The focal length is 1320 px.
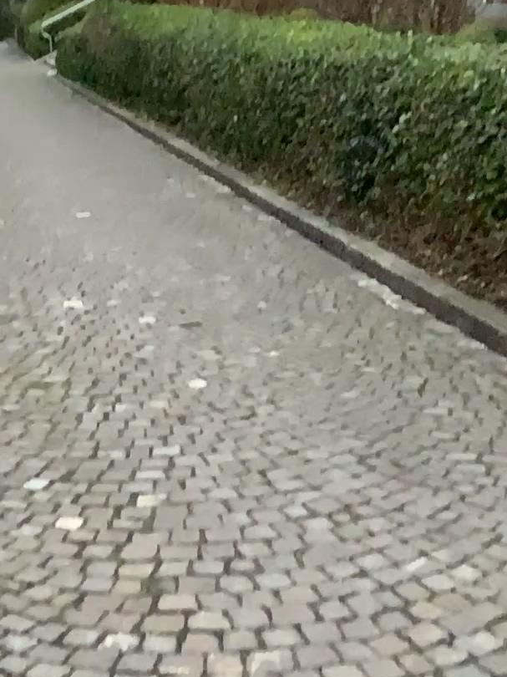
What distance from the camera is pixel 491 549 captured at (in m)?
3.65

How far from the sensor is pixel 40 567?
3.53 m

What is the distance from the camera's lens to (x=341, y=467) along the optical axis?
4285 millimetres

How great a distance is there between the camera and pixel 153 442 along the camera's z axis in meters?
4.50

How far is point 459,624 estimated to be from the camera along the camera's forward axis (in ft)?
10.5
